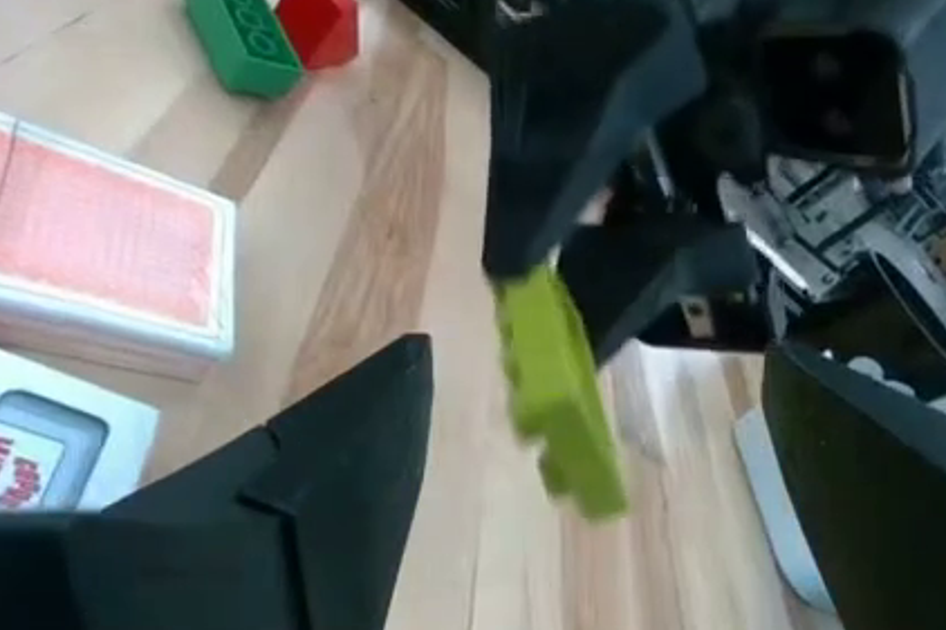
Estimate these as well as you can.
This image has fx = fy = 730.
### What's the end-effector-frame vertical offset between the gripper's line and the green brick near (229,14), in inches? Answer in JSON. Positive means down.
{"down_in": -1.4}

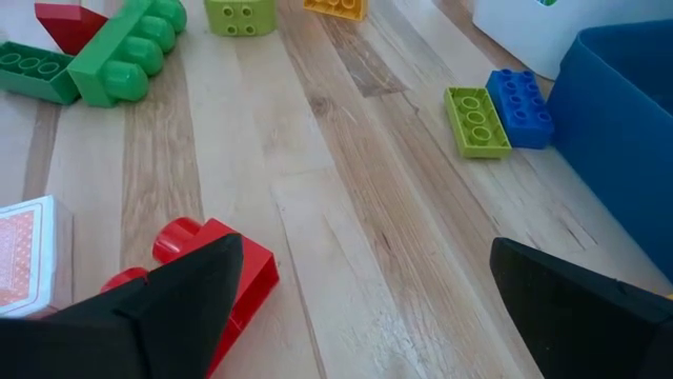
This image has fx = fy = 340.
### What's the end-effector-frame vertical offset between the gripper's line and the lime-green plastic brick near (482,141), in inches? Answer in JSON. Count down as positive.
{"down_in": -0.2}

